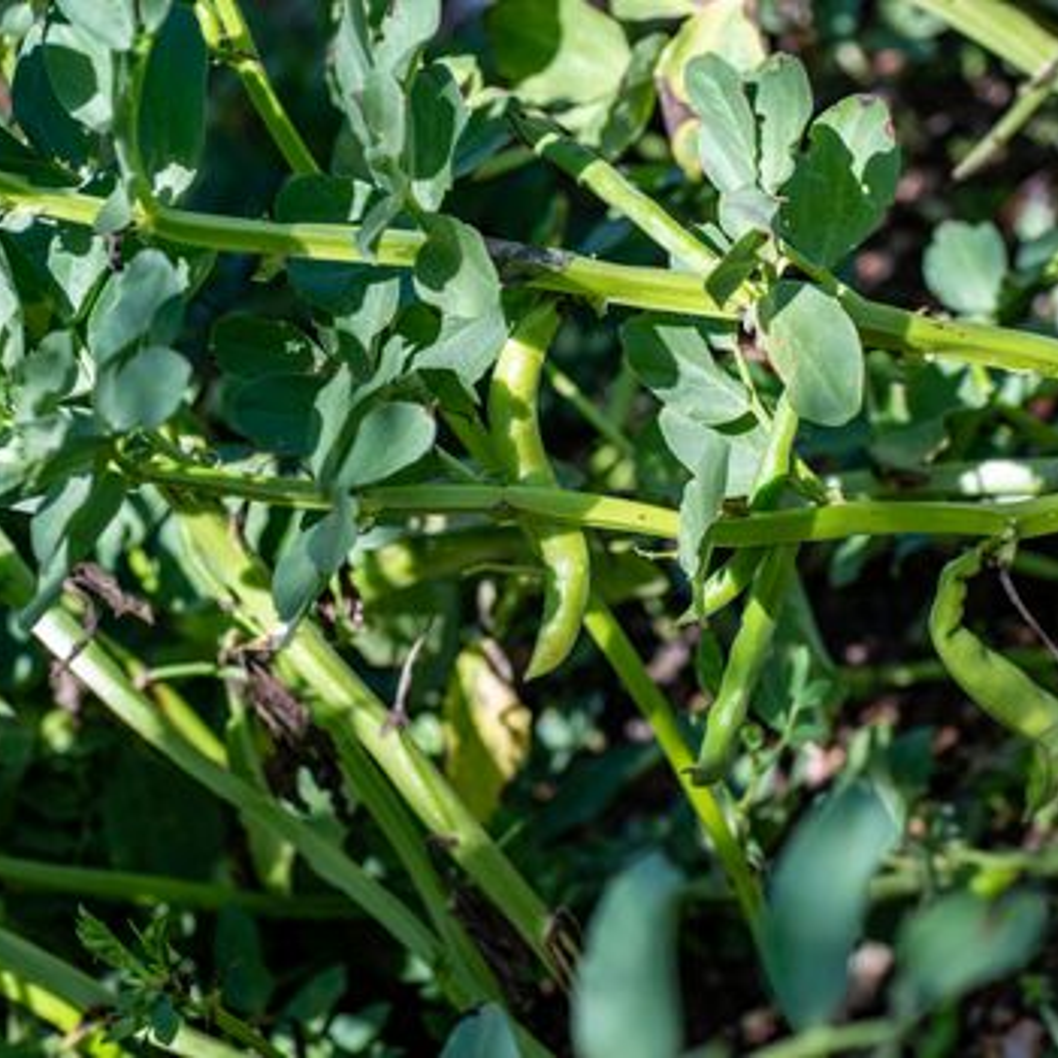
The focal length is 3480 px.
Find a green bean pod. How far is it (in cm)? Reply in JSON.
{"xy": [536, 470], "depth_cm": 124.4}
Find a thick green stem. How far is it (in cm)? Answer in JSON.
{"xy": [370, 730], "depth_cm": 135.1}
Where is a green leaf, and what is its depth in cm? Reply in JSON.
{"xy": [823, 899], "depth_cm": 82.0}
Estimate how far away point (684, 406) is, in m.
1.25
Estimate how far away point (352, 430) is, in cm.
117.0
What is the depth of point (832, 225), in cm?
120.9
